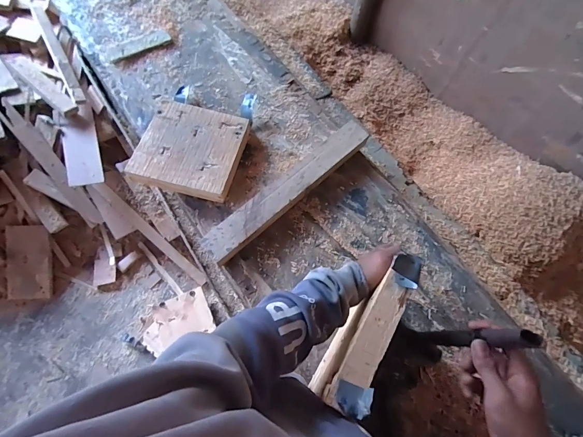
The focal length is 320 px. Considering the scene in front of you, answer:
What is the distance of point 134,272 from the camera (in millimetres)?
1327

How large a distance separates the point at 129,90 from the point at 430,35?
2.853 feet

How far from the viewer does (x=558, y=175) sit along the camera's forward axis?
87.2cm

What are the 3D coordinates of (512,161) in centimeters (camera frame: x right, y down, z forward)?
(63.5, -16.3, 92.6)

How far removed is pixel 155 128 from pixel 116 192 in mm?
718

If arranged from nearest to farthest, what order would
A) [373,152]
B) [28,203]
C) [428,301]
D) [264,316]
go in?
[264,316] < [428,301] < [373,152] < [28,203]

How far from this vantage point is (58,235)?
1.274 m

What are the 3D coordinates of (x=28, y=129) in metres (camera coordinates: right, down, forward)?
(-1.000, -0.338, 1.227)

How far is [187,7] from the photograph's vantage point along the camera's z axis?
3.001 ft

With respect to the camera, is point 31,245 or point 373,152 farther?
point 31,245

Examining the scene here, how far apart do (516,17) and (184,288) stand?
1.377 meters

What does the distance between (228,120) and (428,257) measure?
1.700 feet

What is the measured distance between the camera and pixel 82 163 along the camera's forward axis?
46.71 inches

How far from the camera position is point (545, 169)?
34.52 inches

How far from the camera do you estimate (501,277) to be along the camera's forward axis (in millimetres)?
681

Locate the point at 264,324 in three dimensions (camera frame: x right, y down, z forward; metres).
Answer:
(-0.030, 0.118, 0.357)

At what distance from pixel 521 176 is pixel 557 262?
0.240 meters

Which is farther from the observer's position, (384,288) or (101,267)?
(101,267)

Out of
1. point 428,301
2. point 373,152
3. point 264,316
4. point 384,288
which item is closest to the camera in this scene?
point 264,316

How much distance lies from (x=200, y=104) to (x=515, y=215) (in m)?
0.845

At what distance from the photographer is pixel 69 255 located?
4.287ft

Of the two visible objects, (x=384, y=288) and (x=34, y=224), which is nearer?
(x=384, y=288)

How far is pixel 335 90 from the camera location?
1121 millimetres
